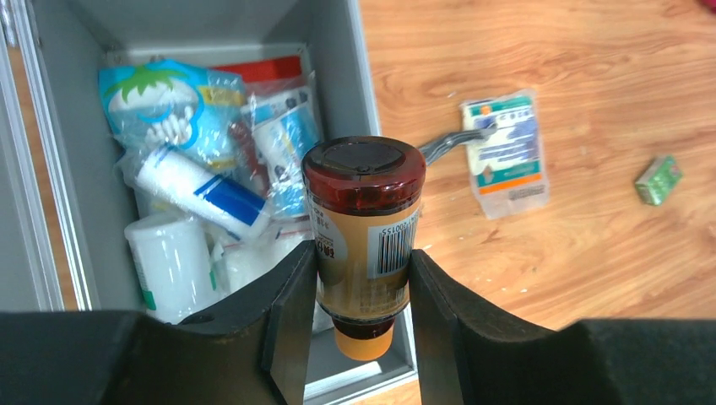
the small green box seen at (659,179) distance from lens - 16.9 in
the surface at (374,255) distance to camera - 4.8 in
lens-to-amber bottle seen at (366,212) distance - 4.5 in
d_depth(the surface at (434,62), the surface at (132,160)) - 5.2 in
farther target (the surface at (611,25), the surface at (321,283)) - The surface at (611,25)
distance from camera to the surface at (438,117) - 14.0 in
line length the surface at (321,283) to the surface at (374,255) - 1.2 in
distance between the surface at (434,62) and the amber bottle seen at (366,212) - 11.3 in
